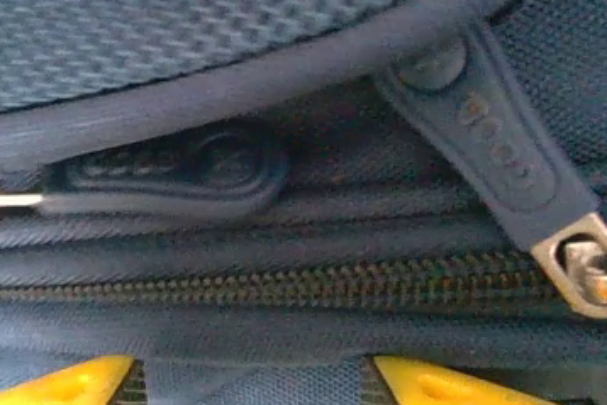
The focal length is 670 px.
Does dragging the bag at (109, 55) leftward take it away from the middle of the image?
yes
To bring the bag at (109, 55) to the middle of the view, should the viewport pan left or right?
left
